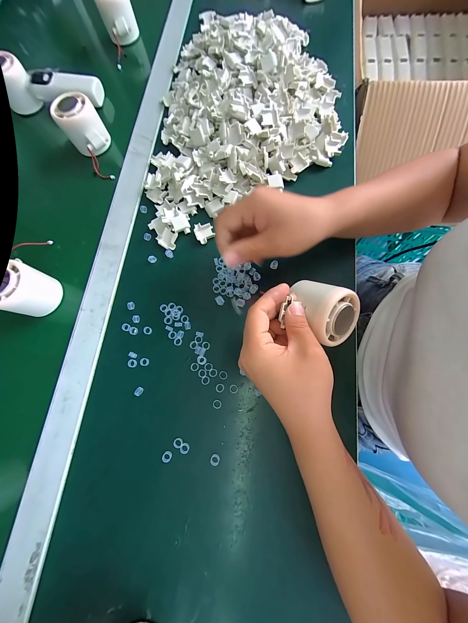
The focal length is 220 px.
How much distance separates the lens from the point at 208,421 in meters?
0.24

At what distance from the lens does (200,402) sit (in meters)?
0.24

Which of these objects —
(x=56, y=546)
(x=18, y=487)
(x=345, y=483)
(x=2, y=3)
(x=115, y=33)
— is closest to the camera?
(x=345, y=483)

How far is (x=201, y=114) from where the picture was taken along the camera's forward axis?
0.32 meters

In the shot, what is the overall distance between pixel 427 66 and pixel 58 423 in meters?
1.19

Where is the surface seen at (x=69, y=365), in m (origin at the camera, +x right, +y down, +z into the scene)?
(-0.196, 0.064, 0.261)

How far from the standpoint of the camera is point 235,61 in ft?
1.10

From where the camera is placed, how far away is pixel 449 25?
66.1cm

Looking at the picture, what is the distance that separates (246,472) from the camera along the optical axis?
224 millimetres

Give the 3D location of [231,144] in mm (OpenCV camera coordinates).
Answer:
(-4, -232, 304)

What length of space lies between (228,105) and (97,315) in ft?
1.10

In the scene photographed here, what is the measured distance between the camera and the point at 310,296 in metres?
0.21

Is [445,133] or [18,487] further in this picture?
[445,133]

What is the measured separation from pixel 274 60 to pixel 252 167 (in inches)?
6.60

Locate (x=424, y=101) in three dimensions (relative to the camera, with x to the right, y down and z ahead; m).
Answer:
(0.324, -0.356, 0.373)

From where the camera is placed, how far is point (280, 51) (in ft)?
1.04

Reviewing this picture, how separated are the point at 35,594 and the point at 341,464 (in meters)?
0.31

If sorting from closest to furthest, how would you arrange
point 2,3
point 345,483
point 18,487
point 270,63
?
point 345,483 < point 18,487 < point 270,63 < point 2,3

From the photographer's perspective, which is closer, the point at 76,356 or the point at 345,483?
the point at 345,483

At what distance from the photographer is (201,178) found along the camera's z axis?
305mm

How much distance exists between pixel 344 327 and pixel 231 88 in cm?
39.4

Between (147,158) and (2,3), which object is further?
(2,3)

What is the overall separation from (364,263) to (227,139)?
31.8 centimetres
